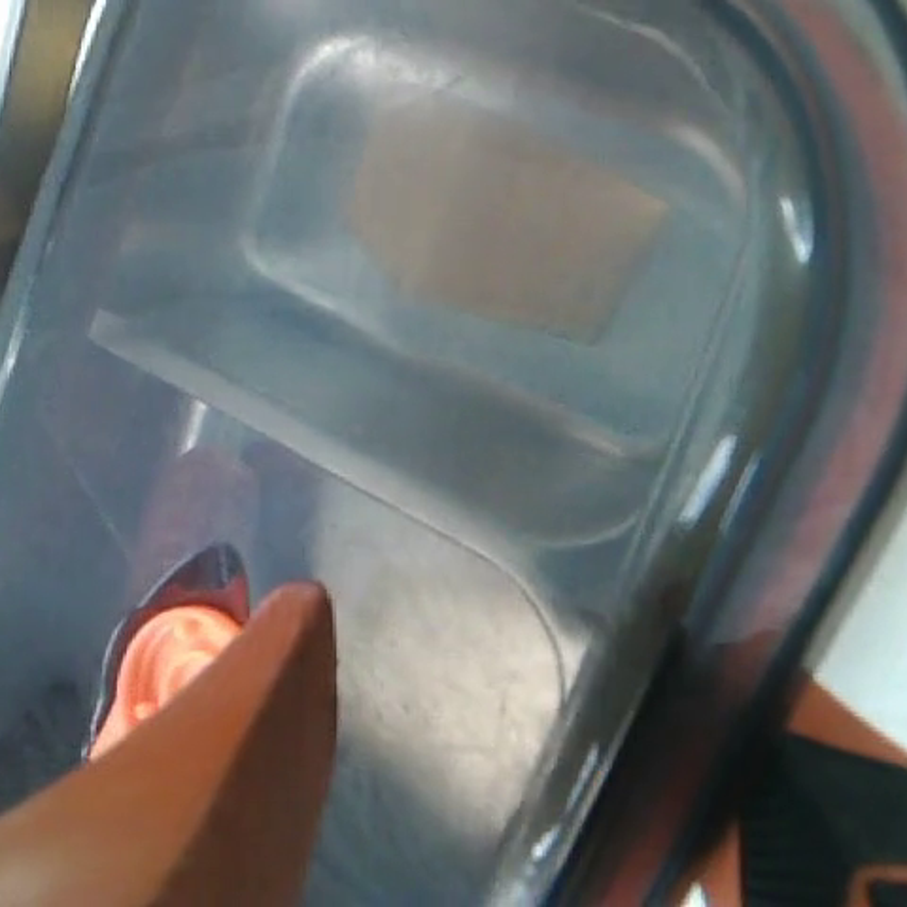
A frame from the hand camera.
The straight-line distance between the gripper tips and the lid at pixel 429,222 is 0.105 m.
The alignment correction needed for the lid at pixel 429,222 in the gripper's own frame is 0.014 m left and 0.040 m up.
